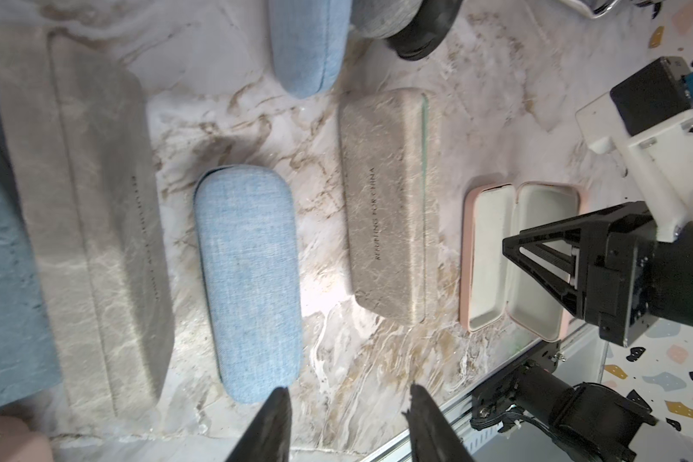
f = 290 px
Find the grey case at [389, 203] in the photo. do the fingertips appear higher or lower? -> lower
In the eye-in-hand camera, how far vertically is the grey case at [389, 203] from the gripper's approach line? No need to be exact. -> 15 millimetres up
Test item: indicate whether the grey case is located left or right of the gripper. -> right
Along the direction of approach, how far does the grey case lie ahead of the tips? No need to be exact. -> 131 millimetres
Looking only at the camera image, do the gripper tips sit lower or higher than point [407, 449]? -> higher
